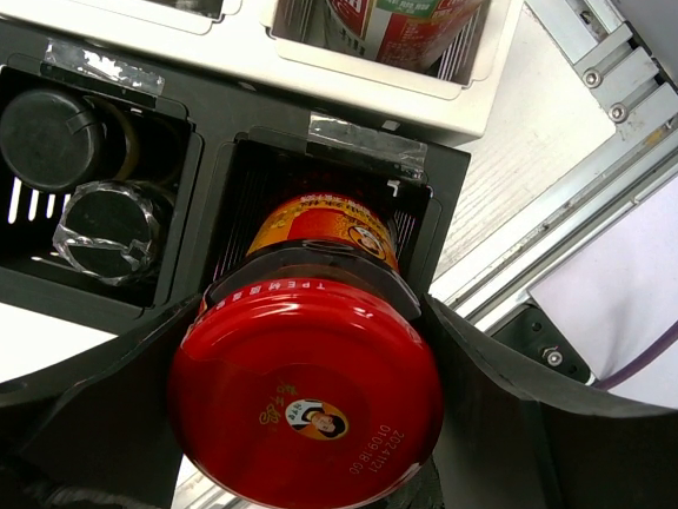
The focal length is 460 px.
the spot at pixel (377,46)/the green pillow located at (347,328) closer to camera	not in view
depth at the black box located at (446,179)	17 centimetres
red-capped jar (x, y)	(308,398)
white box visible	true
